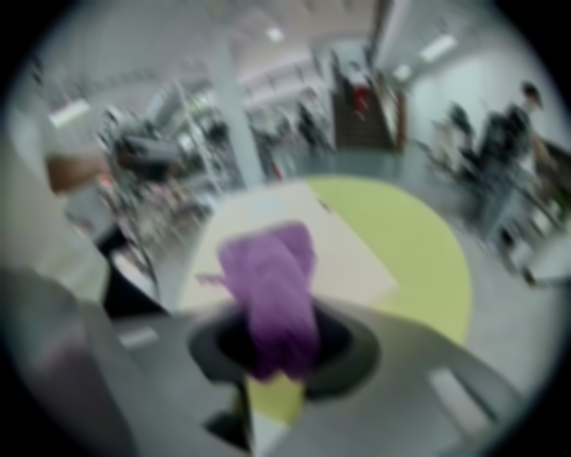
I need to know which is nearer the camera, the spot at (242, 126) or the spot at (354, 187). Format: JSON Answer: {"estimate": "spot at (354, 187)"}
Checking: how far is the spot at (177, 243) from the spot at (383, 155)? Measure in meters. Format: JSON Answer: {"estimate_m": 3.75}
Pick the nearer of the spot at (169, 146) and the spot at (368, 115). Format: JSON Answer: {"estimate": "spot at (169, 146)"}
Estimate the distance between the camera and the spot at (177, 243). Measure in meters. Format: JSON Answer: {"estimate_m": 1.66}
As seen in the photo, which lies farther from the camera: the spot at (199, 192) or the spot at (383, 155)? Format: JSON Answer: {"estimate": "spot at (199, 192)"}
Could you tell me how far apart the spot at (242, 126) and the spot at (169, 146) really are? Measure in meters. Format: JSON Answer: {"estimate_m": 1.79}
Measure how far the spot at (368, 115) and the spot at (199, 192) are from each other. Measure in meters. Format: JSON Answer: {"estimate_m": 4.72}
